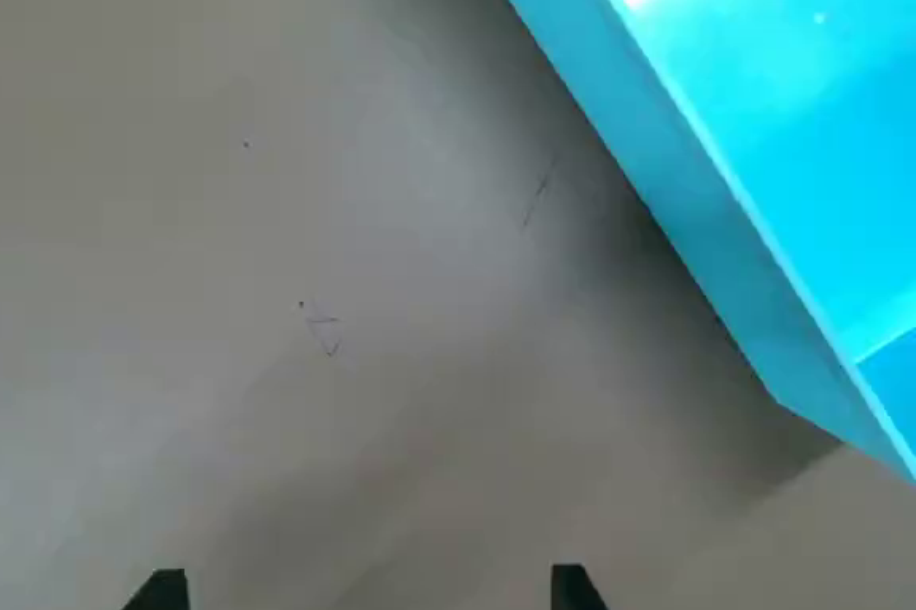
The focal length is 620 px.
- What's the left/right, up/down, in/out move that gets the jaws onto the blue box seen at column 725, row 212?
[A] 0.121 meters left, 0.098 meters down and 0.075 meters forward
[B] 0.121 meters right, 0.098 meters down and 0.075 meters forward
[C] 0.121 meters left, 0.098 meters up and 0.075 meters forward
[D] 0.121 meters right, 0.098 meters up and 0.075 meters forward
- [D]
